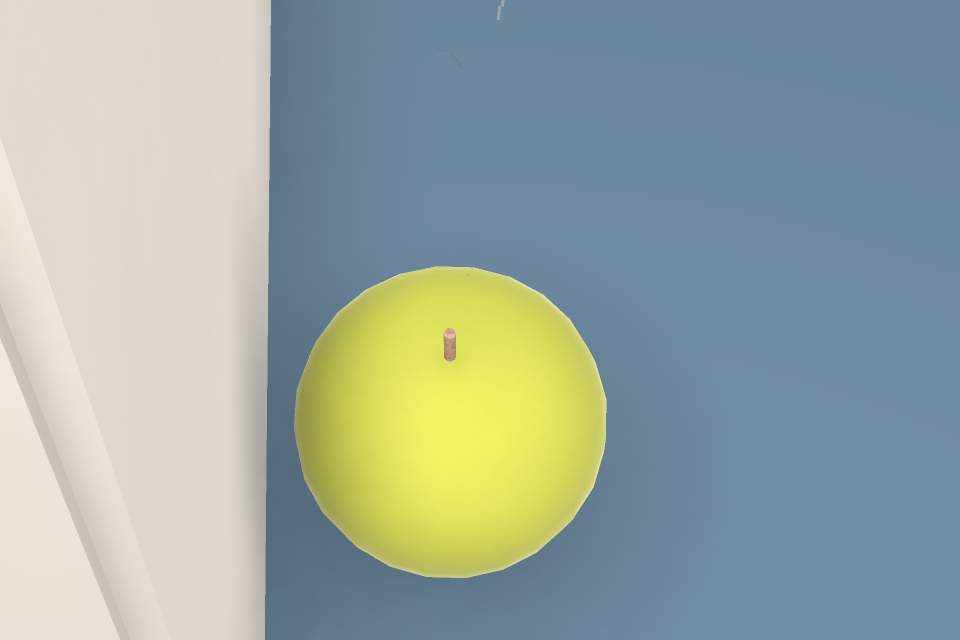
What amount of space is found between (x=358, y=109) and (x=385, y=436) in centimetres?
13.2

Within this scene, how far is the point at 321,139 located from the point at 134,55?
260mm

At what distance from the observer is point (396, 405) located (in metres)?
0.460

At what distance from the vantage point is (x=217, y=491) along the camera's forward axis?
401 mm

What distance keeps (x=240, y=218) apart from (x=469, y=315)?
52 mm

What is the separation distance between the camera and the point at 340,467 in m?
0.467

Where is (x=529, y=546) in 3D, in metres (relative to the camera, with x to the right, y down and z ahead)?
(0.011, 0.048, 0.478)

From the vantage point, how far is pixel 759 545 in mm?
512

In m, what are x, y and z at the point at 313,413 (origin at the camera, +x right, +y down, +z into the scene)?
(-0.035, 0.020, 0.473)

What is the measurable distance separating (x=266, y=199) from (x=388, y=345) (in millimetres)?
92

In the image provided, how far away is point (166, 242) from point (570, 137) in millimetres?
243

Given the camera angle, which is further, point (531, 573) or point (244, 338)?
point (531, 573)

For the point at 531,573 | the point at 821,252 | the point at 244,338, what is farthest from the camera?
the point at 821,252

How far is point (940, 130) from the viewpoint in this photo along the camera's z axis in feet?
1.853

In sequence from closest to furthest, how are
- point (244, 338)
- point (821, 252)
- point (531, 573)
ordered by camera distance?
point (244, 338), point (531, 573), point (821, 252)

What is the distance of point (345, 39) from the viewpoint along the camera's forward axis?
0.577 m

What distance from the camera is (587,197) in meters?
0.555

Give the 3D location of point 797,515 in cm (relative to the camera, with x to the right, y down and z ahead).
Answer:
(7.3, 4.5, 51.5)

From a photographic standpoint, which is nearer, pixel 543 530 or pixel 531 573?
pixel 543 530

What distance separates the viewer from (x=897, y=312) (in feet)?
1.773

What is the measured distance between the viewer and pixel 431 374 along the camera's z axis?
0.461 metres

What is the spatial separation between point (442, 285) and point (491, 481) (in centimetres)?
4.5
